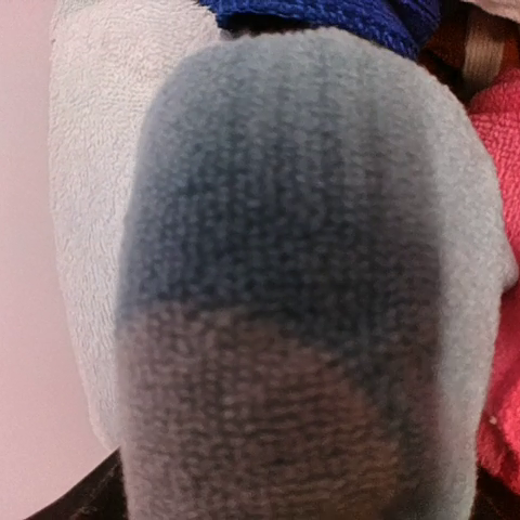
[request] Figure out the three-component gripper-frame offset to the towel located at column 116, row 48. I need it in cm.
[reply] Reaching the towel located at column 116, row 48 means the fingers travel 4.4 centimeters to the left, 10.5 centimeters up and 3.3 centimeters forward.
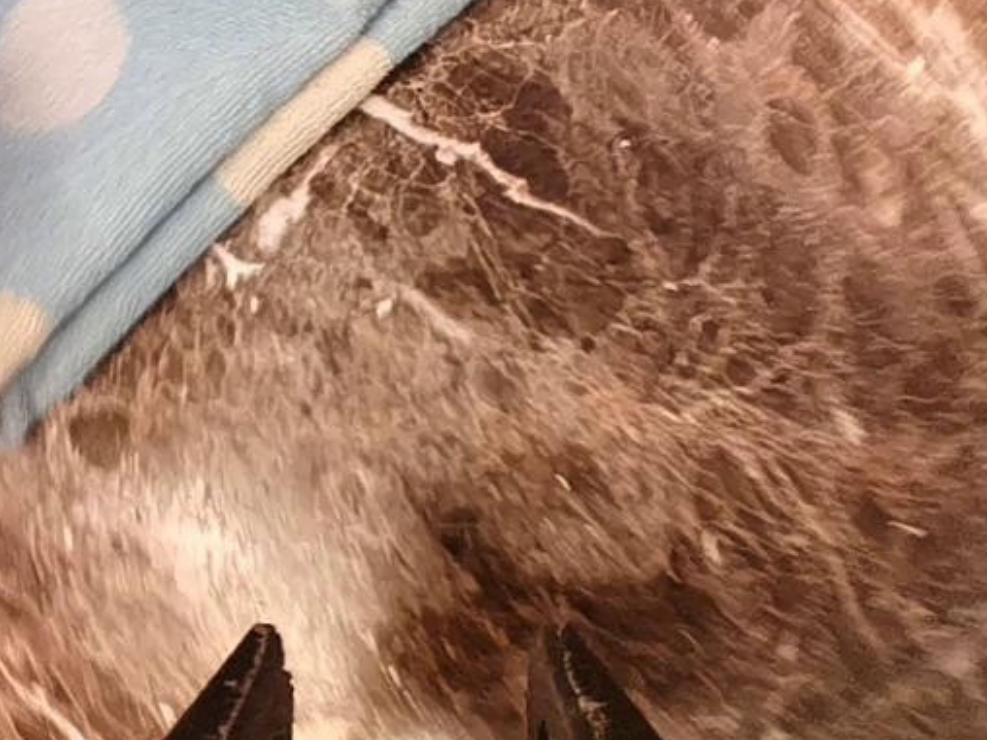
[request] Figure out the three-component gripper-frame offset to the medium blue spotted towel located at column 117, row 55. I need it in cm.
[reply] Reaching the medium blue spotted towel located at column 117, row 55 means the fingers travel 7.0 centimeters to the left, 8.3 centimeters up and 9.2 centimeters forward.
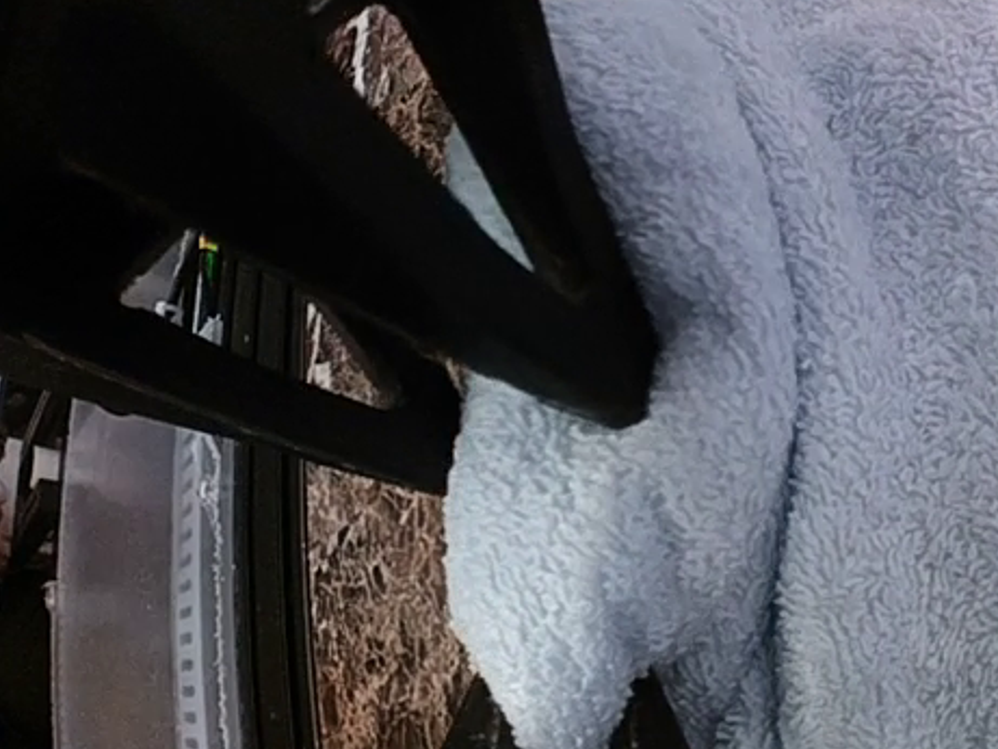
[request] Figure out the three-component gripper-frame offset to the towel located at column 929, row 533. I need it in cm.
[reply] Reaching the towel located at column 929, row 533 means the fingers travel 4.3 centimeters to the right, 3.1 centimeters up and 0.2 centimeters back.
